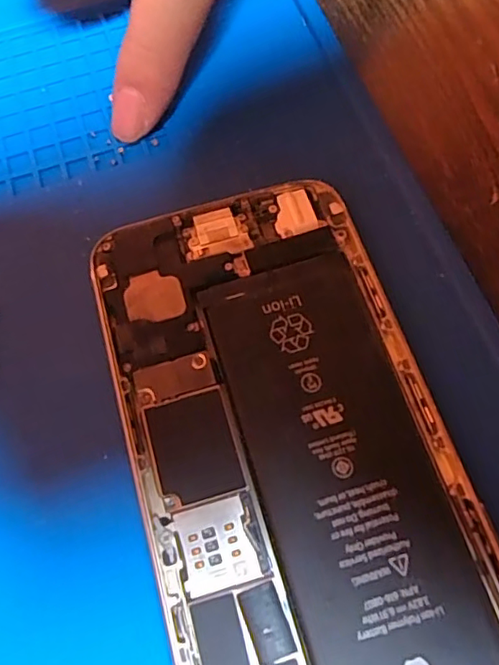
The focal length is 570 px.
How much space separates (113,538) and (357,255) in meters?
0.086

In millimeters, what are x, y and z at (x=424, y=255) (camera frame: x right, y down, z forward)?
(44, -20, 145)

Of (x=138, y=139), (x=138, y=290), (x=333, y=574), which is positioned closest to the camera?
(x=333, y=574)

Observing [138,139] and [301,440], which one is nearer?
[301,440]

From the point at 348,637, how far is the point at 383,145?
0.120 metres

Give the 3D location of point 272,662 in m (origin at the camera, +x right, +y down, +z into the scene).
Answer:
(0.004, 0.061, 0.111)

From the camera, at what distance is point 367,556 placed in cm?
11.7

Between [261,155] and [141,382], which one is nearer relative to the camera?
[141,382]

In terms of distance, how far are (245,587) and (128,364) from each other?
0.053 metres

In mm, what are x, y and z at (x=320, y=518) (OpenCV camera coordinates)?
(14, 37, 120)

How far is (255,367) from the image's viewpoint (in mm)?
131

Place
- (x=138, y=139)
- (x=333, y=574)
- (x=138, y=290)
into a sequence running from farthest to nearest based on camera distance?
(x=138, y=139) > (x=138, y=290) > (x=333, y=574)

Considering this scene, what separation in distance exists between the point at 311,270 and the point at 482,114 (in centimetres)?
7.4

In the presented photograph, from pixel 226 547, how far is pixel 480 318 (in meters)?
0.078

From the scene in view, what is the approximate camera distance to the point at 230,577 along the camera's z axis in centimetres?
11.5

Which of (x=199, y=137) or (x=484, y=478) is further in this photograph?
(x=199, y=137)

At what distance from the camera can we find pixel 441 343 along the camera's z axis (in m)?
0.134

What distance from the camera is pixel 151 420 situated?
127 millimetres

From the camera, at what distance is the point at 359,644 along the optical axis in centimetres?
11.2

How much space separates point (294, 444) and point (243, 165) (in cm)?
7.8

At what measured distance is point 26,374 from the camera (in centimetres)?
13.5

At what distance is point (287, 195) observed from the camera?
14.7 centimetres

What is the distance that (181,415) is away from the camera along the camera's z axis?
12.7cm
